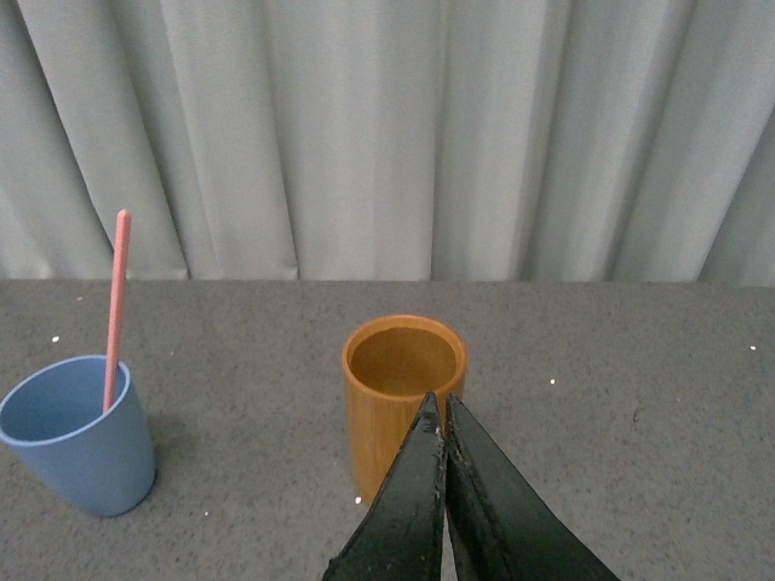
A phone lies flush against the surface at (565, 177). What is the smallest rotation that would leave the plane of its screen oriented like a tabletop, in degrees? 90
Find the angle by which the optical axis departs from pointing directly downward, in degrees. 56
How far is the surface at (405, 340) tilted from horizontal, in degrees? 77
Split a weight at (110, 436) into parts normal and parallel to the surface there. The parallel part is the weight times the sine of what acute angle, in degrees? 86
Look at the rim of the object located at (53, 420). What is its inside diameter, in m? 0.073
